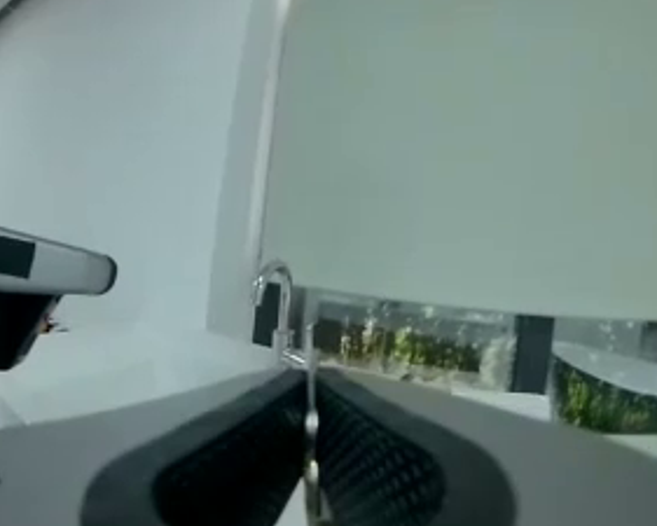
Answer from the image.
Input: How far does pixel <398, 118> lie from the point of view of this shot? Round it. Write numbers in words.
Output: Eighty-five centimetres.
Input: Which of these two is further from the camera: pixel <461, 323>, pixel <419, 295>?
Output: Pixel <461, 323>.
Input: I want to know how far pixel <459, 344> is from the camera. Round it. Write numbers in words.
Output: One hundred nine centimetres.
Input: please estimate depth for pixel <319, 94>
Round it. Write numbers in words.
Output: Ninety-four centimetres.
